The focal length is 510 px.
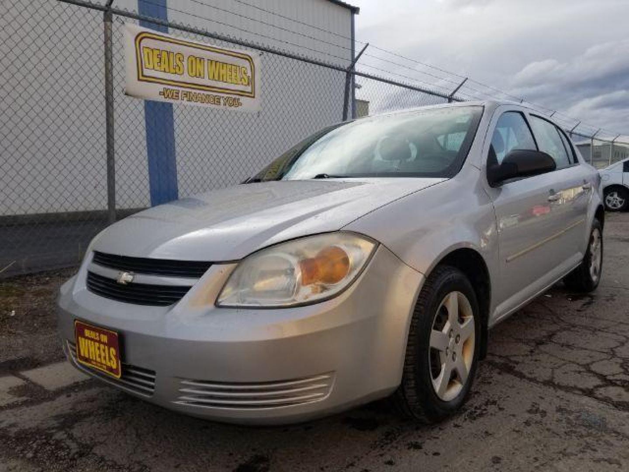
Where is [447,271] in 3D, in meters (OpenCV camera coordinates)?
(0.56, 0.15, 2.15)

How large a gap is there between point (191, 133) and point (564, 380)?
9010mm

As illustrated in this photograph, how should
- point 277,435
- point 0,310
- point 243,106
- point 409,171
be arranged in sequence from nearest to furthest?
point 277,435, point 409,171, point 0,310, point 243,106

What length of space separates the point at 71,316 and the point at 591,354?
282cm

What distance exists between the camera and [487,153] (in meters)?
2.69

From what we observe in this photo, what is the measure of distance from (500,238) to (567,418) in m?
0.87

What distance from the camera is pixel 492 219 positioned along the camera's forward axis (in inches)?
98.9

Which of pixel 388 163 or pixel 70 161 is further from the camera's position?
pixel 70 161

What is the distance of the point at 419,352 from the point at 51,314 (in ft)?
9.96

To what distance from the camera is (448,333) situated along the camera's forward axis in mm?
2215

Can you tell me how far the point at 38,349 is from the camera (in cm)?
330

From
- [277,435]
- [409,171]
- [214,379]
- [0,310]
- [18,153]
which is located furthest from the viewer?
[18,153]

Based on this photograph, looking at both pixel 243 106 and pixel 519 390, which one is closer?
pixel 519 390

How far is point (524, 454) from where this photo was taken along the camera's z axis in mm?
1978

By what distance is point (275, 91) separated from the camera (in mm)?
11695

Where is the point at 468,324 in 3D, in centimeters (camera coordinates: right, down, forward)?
(70, 40, 233)

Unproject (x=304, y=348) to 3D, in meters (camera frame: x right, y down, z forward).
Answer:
(-0.03, 0.37, 1.68)

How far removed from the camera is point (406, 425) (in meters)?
2.21

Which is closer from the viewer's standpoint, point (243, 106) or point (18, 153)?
point (243, 106)

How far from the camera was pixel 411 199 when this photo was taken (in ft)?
7.04

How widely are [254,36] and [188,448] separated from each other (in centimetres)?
1112

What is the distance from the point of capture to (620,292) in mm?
4434

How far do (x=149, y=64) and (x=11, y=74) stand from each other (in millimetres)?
5112
